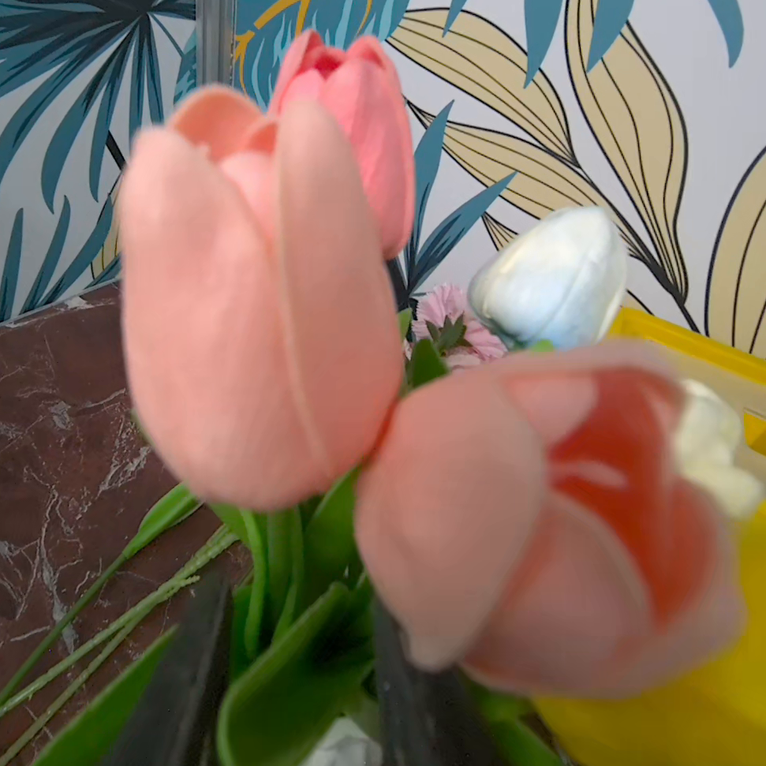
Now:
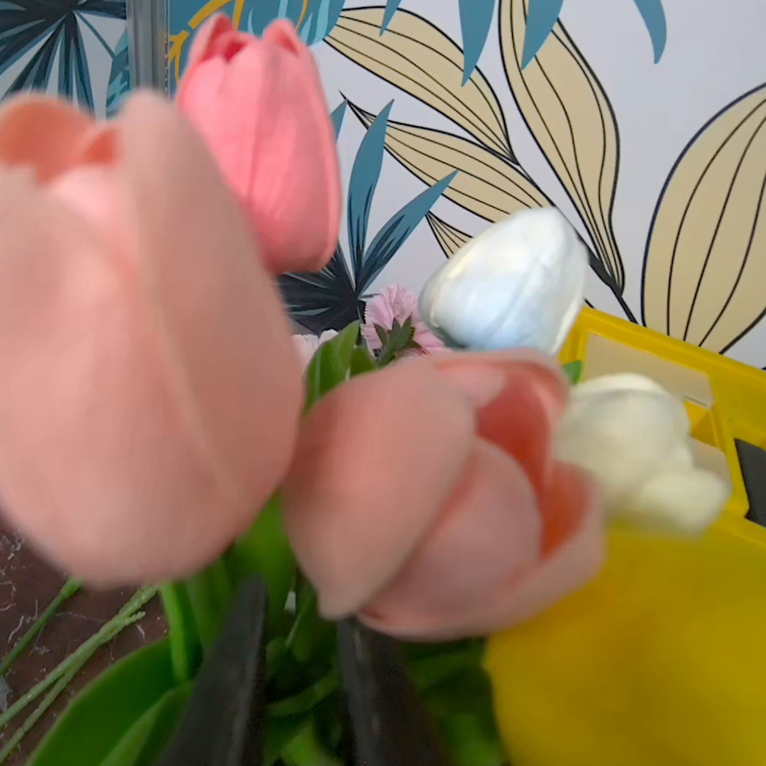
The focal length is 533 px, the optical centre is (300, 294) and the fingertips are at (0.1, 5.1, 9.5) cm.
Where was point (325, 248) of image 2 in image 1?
[397, 246]
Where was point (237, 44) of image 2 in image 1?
[330, 58]
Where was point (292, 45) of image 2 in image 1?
[378, 59]
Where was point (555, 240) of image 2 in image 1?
[602, 236]
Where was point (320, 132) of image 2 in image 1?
[402, 138]
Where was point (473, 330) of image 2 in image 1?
[526, 322]
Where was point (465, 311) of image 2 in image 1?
[518, 304]
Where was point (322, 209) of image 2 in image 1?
[400, 210]
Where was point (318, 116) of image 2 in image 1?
[400, 124]
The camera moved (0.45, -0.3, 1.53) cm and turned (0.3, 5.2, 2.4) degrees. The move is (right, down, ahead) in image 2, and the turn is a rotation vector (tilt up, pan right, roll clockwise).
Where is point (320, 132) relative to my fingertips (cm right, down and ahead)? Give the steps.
In image 1: (402, 138)
Lens distortion: small, but non-square pixels can throw off triangulation
Estimated depth ≈ 9.9 cm
Right of the camera ≈ 0.4 cm
Down from the camera ≈ -2.8 cm
Offset = (right, down, depth) - fingertips = (0.4, -2.8, 9.9) - (0.1, 5.1, 9.5) = (0.3, -7.9, 0.4) cm
Would the fingertips close on that exact spot? no
